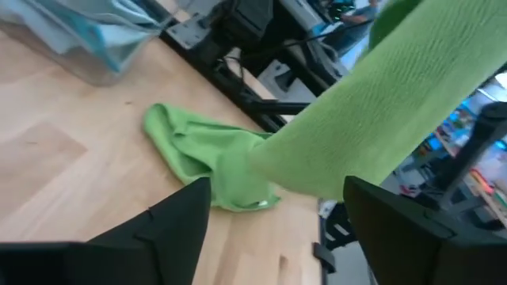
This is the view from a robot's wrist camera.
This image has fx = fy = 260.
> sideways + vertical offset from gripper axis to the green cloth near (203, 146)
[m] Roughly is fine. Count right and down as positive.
-0.08, 0.07
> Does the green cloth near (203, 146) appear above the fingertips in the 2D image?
yes
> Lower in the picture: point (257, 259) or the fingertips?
point (257, 259)
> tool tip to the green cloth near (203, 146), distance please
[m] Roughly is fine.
0.26
